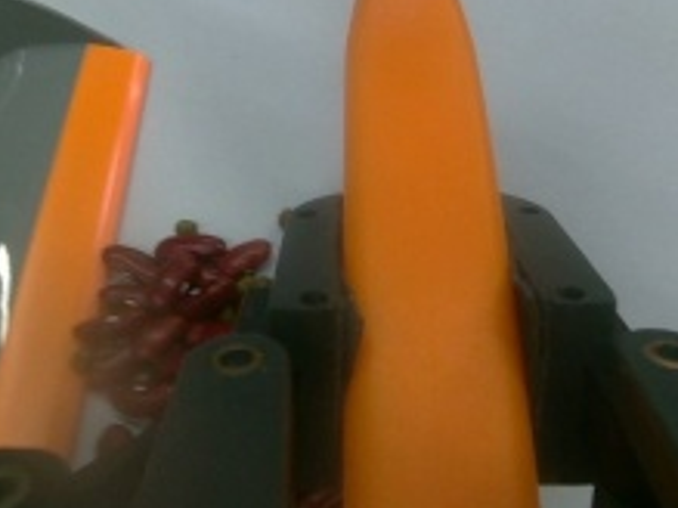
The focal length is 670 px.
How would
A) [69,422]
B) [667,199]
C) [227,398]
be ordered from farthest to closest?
[667,199]
[69,422]
[227,398]

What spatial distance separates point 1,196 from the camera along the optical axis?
166mm

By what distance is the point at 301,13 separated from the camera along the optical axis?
20.1 centimetres

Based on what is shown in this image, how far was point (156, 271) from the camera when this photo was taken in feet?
0.513

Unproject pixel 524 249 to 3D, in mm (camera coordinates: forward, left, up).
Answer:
(92, -26, 1)

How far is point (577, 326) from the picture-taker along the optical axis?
0.256ft

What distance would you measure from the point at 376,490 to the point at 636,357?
1.24 inches

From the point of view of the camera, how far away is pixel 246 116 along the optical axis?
182mm

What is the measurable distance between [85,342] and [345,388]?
0.279 ft

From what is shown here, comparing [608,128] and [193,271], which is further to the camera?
[608,128]

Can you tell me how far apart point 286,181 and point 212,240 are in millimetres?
25

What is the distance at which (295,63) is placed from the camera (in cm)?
19.2

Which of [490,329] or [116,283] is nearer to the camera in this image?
[490,329]

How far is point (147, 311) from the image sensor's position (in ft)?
0.491

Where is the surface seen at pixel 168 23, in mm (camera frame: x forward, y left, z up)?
(197, 51, 69)

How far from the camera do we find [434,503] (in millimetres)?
74

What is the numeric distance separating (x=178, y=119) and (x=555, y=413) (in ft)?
0.438

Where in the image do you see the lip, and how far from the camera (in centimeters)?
[69,246], 15.9 centimeters
